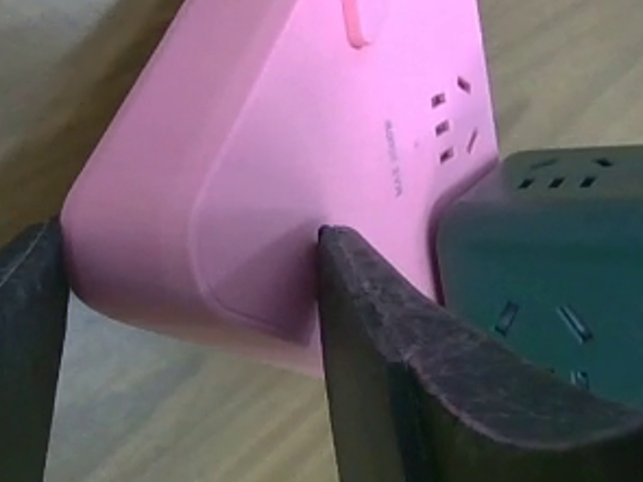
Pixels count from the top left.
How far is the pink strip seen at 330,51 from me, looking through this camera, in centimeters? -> 15.9 cm
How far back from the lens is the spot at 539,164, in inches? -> 8.2 in
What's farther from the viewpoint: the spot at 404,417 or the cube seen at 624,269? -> the cube seen at 624,269
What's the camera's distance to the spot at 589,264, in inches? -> 6.9 in
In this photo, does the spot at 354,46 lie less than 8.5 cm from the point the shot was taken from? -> no
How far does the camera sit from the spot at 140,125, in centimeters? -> 14.7 cm
